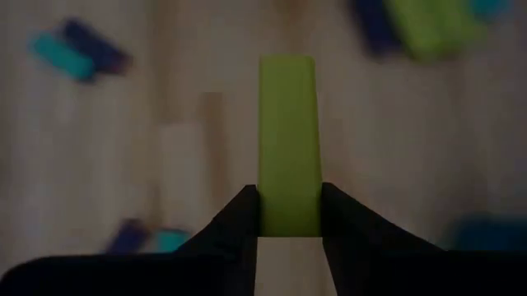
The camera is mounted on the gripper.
Given the wrist camera frame, should the end effector be moved up or down to point directly at the lime green block at pixel (x=290, y=176)?
A) down B) up
B
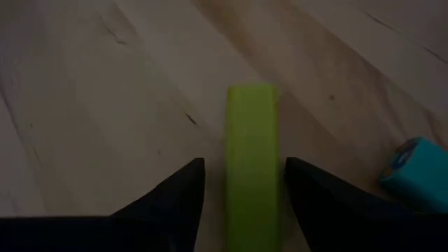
Given the wrist camera frame, should the end effector be moved up or down to point directly at the green block at pixel (x=253, y=145)?
A) down B) up
B
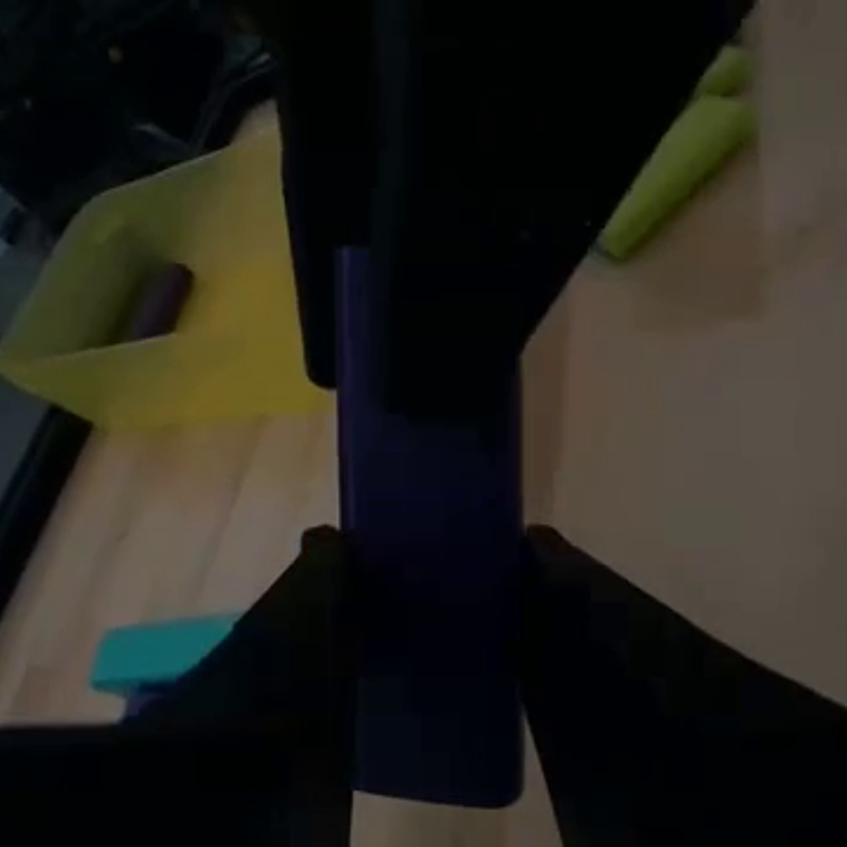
Given the wrist camera frame, should the end effector be moved up or down to point directly at the lime green block at pixel (x=711, y=128)?
A) up B) down
A
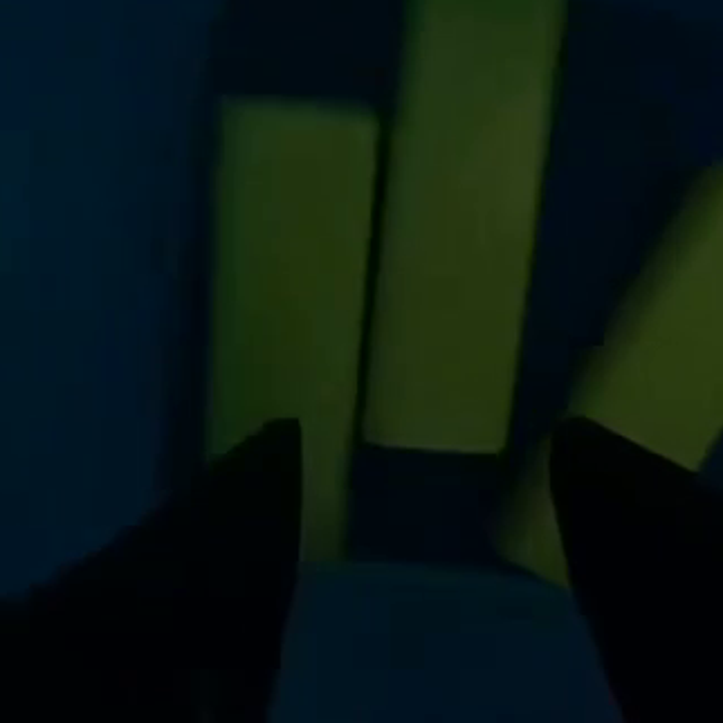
Given the wrist camera frame, should the end effector be moved up or down to point directly at the lime green block at pixel (x=483, y=12)?
A) down B) up
B
